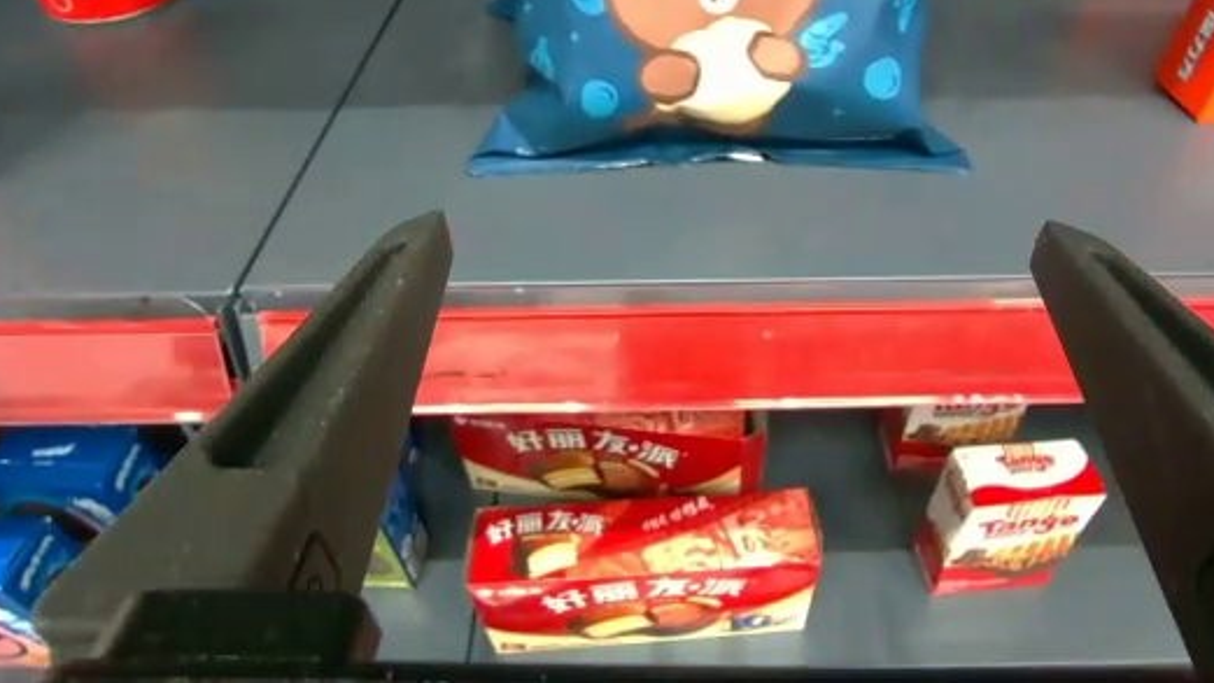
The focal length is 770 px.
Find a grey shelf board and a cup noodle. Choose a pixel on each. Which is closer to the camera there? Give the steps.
Grey shelf board: at (140, 124), depth ≈ 35.5 cm
Cup noodle: at (667, 567), depth ≈ 52.3 cm
Comparison: 35.5 < 52.3
Closer: grey shelf board
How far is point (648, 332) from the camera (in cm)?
28.0
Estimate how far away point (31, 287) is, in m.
0.279
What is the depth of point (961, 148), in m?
0.354
